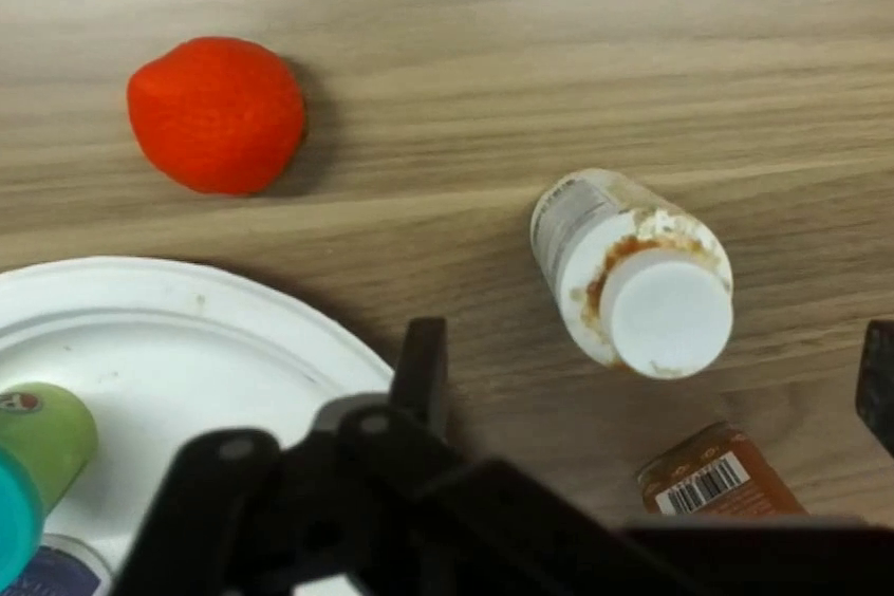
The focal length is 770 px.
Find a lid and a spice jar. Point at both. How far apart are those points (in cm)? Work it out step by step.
Lid: pixel (664, 296), depth: about 16.5 cm
Spice jar: pixel (631, 259), depth: about 17.3 cm
Offset across the image: about 1.0 cm
Depth offset = 17.3 - 16.5 = 0.8 cm
Total distance = sqrt(offset across the image^2 + depth offset^2) = sqrt(1.0^2 + 0.8^2) = 1.3 cm
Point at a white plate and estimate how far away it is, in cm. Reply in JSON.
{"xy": [190, 352], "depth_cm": 25.7}
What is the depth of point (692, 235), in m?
0.177
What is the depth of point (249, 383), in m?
0.261
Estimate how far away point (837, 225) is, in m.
0.264
